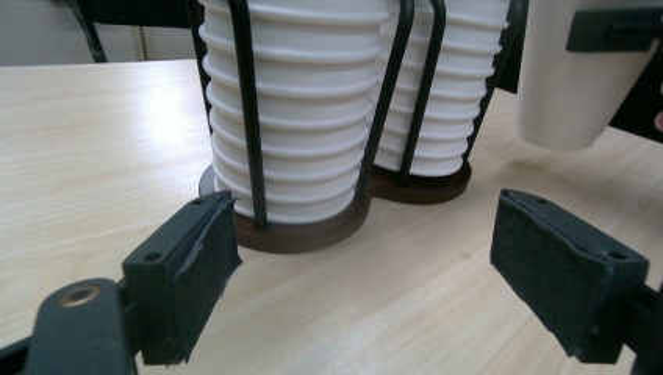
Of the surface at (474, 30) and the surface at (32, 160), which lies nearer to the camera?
surface at (474, 30)

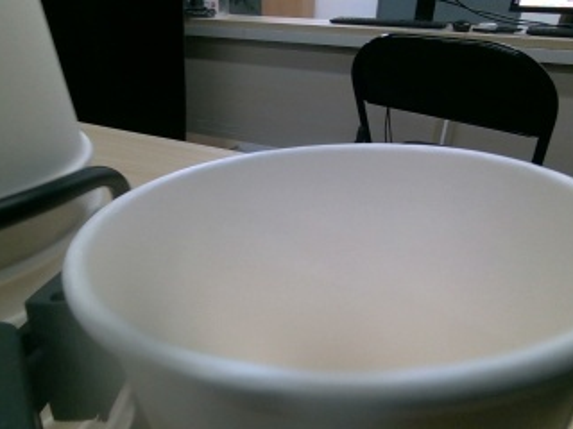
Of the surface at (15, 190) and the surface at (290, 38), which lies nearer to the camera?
surface at (15, 190)

